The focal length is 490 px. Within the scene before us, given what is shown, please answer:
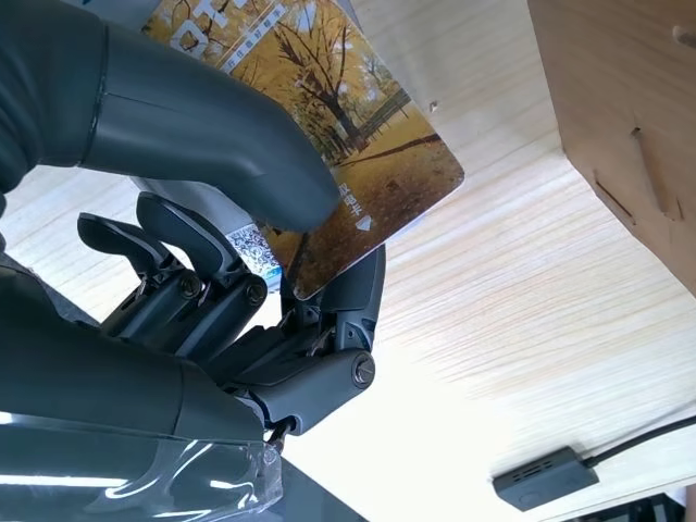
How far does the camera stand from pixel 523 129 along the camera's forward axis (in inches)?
8.08

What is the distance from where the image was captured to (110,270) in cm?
24.7

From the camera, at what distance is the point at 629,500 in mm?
488

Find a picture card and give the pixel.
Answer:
(336, 121)

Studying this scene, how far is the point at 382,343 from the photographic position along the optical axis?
29.4cm

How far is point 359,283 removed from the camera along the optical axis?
0.446 ft

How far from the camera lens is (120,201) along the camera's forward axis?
0.22 metres

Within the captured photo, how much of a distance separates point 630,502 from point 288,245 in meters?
0.53

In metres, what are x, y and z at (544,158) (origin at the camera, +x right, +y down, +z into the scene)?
(0.086, -0.045, 0.215)

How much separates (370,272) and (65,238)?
17.4 centimetres

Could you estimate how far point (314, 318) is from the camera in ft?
0.45

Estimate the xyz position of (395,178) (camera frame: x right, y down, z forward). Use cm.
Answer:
(1.2, -2.1, 12.8)

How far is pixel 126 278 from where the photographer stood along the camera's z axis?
251 millimetres
